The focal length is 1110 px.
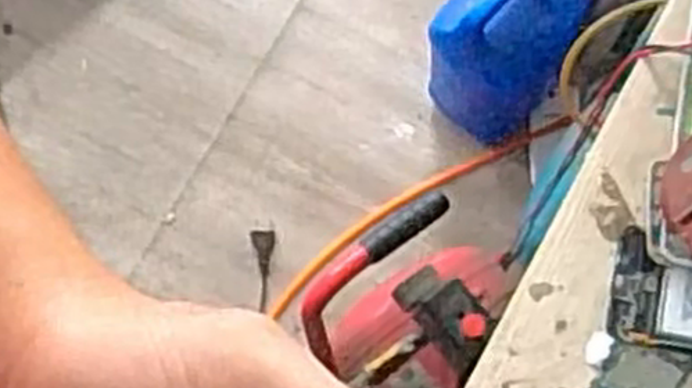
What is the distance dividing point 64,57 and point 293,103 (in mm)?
321

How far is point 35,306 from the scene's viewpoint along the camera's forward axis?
312 millimetres

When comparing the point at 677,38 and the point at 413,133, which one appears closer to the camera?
the point at 677,38

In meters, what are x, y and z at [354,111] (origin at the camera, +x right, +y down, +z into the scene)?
(0.012, -0.112, 1.516)

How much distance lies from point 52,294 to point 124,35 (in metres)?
1.290

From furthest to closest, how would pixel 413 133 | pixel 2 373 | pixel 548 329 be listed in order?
pixel 413 133 → pixel 548 329 → pixel 2 373

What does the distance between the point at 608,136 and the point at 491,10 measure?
0.568m

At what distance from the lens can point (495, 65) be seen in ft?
4.392

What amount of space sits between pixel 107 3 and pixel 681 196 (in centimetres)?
107.8

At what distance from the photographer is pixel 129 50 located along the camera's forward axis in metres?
1.554

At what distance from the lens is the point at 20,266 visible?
32.3 centimetres

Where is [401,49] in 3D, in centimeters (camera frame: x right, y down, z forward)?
(7.6, -19.9, 152.8)

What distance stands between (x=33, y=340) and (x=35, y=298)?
13 millimetres

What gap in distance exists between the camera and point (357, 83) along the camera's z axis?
1525 millimetres

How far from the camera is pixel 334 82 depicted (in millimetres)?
1530

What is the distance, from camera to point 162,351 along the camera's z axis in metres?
0.285

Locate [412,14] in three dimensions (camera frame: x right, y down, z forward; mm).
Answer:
(93, -249, 1542)

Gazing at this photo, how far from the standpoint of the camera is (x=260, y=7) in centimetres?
156.7

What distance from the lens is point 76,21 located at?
1554 millimetres

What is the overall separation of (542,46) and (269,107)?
1.318ft

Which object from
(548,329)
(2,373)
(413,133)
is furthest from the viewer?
(413,133)

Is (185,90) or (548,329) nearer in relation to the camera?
(548,329)
